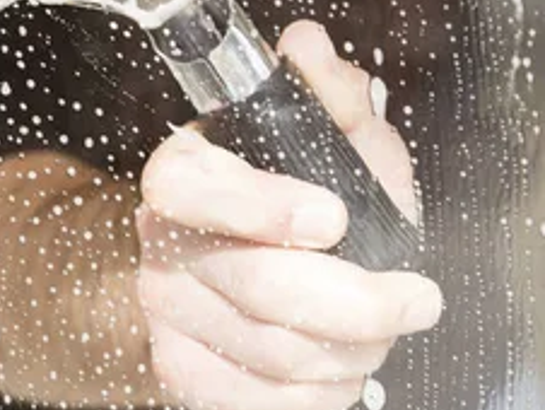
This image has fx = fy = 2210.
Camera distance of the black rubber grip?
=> About 63.4cm
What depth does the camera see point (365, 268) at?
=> About 63.9cm
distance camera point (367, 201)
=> About 63.5cm
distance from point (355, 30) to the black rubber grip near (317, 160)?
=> About 4.0cm
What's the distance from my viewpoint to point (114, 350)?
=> About 67.5cm
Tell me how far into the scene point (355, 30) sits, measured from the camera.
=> About 63.8cm
